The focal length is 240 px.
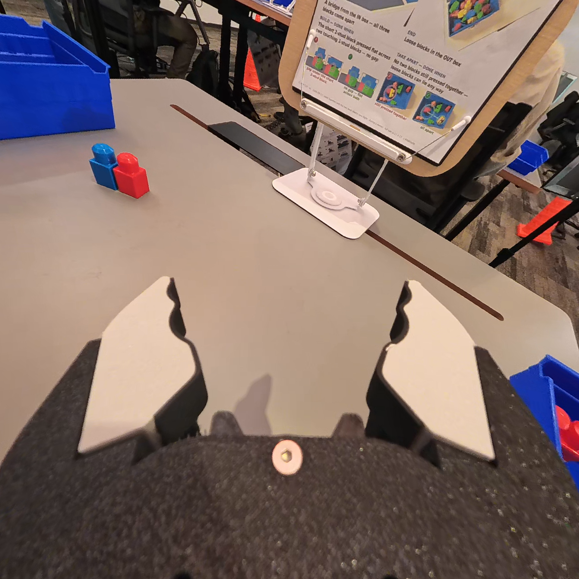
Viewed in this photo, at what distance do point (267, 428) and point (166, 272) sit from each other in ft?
0.762

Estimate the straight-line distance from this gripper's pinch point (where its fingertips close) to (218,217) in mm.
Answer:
324

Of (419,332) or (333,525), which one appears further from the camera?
(419,332)

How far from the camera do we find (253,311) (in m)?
0.326

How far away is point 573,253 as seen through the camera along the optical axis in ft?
9.074

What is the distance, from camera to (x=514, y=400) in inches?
2.56

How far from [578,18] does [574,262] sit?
17.125ft

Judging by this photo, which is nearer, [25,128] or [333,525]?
[333,525]

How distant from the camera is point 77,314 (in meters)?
0.264

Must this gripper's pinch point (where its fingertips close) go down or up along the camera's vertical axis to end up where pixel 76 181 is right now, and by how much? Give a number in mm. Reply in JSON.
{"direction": "up", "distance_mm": 159}

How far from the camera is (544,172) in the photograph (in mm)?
3899

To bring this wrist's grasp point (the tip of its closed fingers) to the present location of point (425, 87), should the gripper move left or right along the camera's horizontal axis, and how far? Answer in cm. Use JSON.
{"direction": "right", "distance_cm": 19.7}

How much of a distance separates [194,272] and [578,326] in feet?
9.355

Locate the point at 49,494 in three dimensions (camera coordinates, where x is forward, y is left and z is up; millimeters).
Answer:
(47, 46, -39)

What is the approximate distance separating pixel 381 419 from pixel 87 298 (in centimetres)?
33.0

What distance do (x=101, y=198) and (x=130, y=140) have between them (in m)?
0.199

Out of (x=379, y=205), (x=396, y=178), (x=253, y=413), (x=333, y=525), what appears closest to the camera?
(x=333, y=525)

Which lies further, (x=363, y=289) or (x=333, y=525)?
(x=363, y=289)

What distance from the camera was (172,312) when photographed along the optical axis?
9.3cm

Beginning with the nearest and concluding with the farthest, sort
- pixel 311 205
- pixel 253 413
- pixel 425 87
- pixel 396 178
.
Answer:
1. pixel 253 413
2. pixel 425 87
3. pixel 311 205
4. pixel 396 178

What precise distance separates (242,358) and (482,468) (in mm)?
255

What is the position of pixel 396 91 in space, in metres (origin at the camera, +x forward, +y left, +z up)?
(0.367, -0.161, 0.300)

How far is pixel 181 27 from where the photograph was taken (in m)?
1.857

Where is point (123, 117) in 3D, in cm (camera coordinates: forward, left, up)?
(53.1, 36.3, 37.7)

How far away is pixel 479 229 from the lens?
246.9 centimetres

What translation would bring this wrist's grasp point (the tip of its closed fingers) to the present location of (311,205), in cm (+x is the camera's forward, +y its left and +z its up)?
(37.2, -4.6, 16.8)

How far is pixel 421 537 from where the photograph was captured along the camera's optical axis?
0.131 ft
